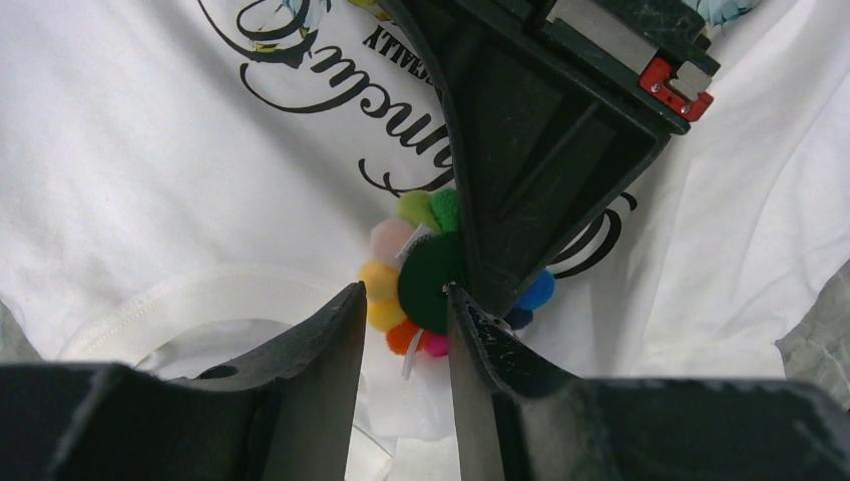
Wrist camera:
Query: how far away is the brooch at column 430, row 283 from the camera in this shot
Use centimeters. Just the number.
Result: 15.5
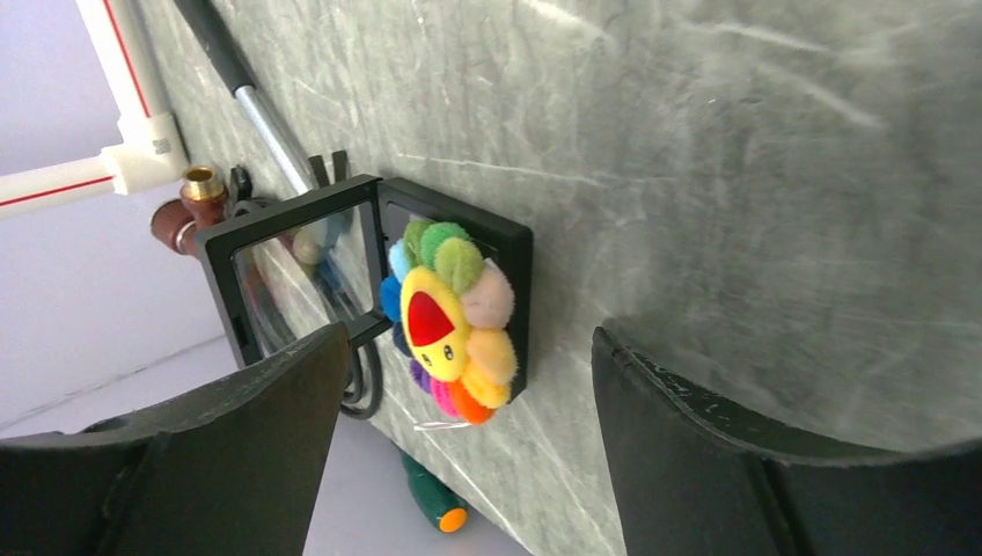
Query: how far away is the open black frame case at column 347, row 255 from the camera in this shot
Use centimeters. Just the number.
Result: 24.5
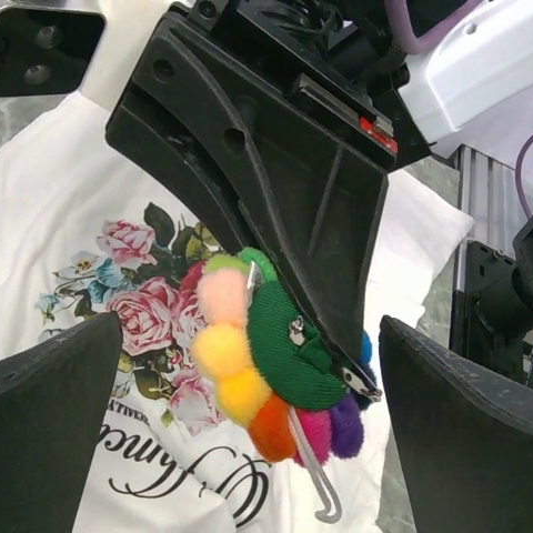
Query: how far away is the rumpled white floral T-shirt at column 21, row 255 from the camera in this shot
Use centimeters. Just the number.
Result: 38.9
